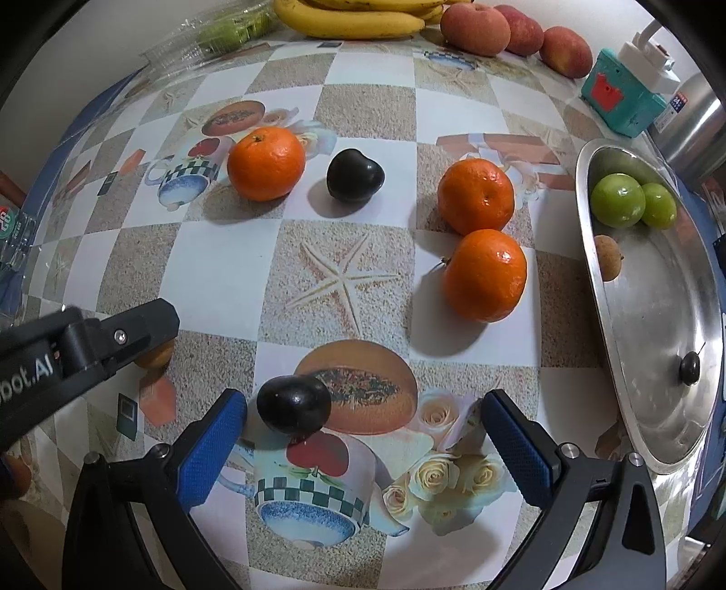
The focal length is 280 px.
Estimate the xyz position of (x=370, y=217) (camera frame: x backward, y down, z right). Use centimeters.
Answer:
(-12.9, -4.6, 0.4)

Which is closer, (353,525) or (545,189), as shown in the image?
(353,525)

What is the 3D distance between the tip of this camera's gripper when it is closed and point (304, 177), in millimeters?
114

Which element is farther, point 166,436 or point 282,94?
point 282,94

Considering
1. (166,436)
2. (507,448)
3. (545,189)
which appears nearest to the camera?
(507,448)

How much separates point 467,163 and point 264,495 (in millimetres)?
172

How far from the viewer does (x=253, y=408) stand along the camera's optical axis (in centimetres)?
11.0

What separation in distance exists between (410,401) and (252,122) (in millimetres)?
196

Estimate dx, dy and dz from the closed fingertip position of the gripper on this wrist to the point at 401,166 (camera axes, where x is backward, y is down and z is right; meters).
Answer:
(-0.006, -0.115, 0.020)

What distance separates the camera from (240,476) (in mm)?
102

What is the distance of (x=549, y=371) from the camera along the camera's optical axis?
110mm

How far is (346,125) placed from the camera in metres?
0.143

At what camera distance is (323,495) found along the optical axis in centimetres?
10.0

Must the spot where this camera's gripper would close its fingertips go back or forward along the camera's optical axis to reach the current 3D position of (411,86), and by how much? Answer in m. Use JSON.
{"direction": "forward", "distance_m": 0.020}

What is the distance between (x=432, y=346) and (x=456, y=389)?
0.85 inches

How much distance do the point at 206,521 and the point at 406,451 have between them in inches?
4.34

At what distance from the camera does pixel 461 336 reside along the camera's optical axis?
0.378ft

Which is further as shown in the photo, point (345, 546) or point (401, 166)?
point (401, 166)

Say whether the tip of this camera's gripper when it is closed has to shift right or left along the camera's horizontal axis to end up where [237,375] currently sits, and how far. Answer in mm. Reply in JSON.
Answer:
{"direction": "left", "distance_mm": 56}

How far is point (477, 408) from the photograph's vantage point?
10.8 cm

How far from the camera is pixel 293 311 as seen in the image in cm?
11.9

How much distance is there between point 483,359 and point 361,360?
0.176ft

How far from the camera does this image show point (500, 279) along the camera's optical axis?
3.46 inches

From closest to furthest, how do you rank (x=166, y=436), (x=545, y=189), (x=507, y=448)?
(x=507, y=448)
(x=166, y=436)
(x=545, y=189)

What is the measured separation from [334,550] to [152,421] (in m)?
0.112

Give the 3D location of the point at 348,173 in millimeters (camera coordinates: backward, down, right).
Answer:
(-115, -63, -6)

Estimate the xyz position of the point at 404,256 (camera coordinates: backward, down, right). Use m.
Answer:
(-0.124, -0.025, 0.019)
